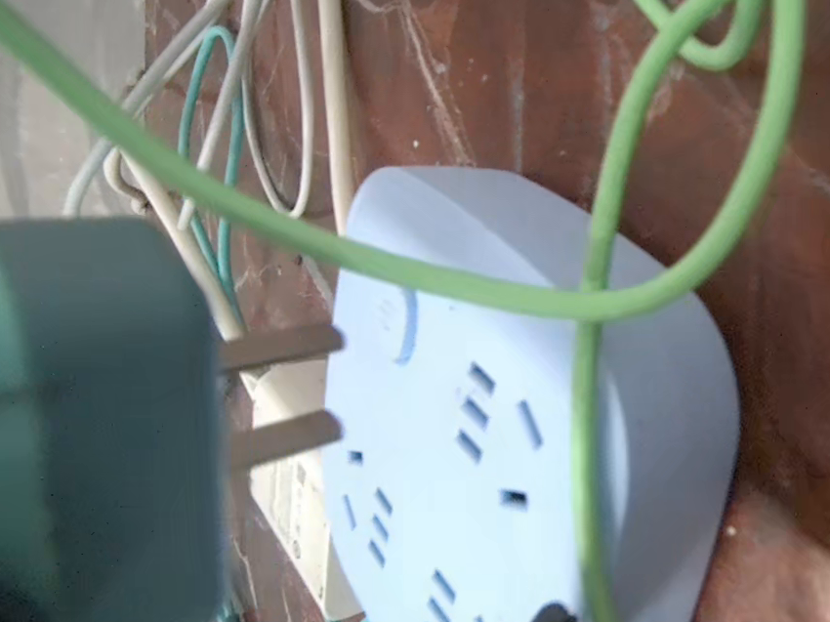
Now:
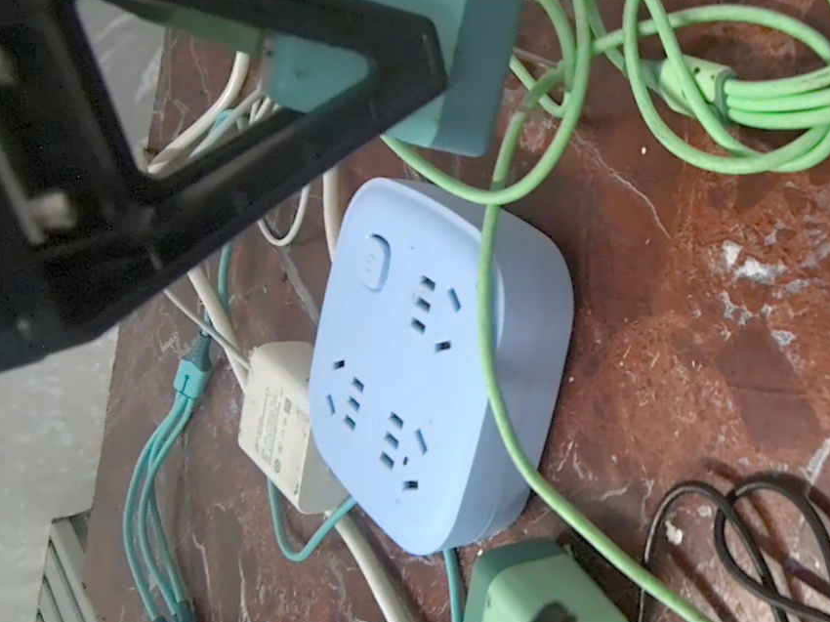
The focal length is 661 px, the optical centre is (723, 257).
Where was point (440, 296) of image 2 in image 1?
[505, 409]
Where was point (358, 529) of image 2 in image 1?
hidden
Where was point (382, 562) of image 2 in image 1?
out of view
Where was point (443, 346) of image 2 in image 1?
[514, 497]
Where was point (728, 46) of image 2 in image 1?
out of view
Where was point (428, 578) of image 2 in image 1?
out of view
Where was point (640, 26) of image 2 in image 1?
out of view
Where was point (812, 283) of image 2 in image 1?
out of view
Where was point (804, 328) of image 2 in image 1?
out of view
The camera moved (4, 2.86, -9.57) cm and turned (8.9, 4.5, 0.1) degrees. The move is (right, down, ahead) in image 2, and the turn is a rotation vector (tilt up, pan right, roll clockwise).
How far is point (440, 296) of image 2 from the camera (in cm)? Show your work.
In image 1: (505, 409)
Lens distortion: small, but non-square pixels can throw off triangulation
Depth ≈ 19.6 cm
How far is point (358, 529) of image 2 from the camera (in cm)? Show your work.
In image 1: hidden, so can't triangulate
Depth ≈ 27.1 cm
